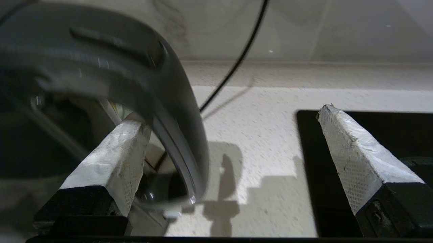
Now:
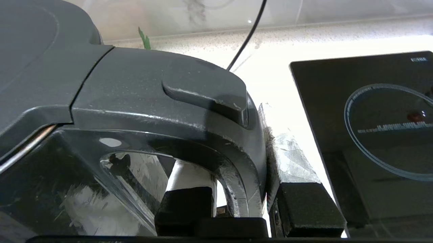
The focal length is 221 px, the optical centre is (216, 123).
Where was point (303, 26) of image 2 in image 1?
[319, 65]
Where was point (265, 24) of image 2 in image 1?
[267, 57]
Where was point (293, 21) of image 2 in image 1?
[305, 57]
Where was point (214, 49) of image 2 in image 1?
[200, 82]
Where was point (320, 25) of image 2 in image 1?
[341, 65]
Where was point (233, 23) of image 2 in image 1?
[224, 52]
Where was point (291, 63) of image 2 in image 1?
[298, 111]
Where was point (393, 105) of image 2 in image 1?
out of view
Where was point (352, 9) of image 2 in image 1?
[387, 50]
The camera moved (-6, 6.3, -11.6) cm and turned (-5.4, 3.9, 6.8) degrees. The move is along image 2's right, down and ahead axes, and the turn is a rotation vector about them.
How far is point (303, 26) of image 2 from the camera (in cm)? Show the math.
In image 1: (319, 65)
Lens distortion: small
Without the rotation = (319, 65) rotated by (5.4, -3.9, -6.8) degrees = (295, 33)
Shift in x = 295 − 303 = -8 px, too small to triangulate
Depth by eye ≈ 47.0 cm
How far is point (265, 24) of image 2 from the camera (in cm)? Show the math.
In image 1: (267, 57)
Lens distortion: small
Without the rotation = (267, 57) rotated by (5.4, -3.9, -6.8) degrees = (243, 30)
Shift in x = 243 − 265 = -22 px
Pixels from centre = 243 − 216 = 27 px
Depth = (focal length × move right − pixels from centre × move ahead) ÷ shift = (221 × (-6) − 27 × (-11.6)) ÷ (-22) = (-1326 − (-313.2)) ÷ (-22) = -1012.8 ÷ (-22) = 46.0 cm
